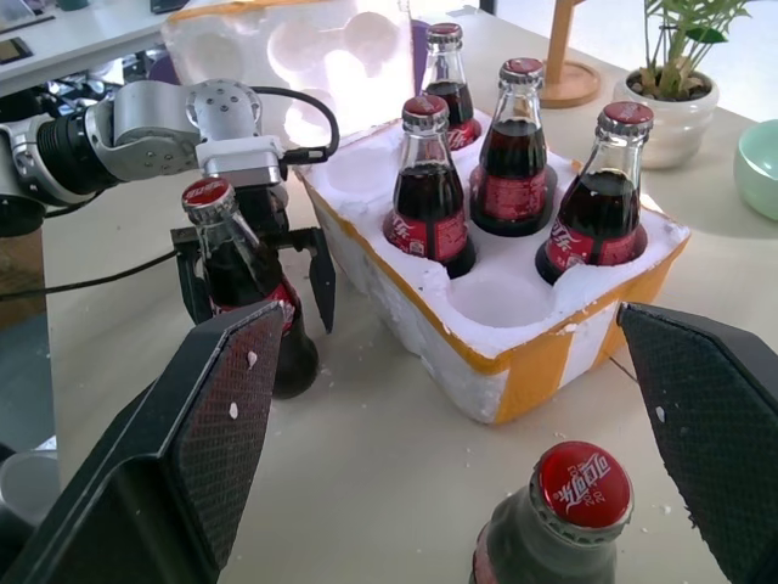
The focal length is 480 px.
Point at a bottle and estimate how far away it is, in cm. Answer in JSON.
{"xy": [596, 231], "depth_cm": 29.2}
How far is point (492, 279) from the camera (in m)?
0.342
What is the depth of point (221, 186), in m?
0.264
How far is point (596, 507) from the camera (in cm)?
13.5
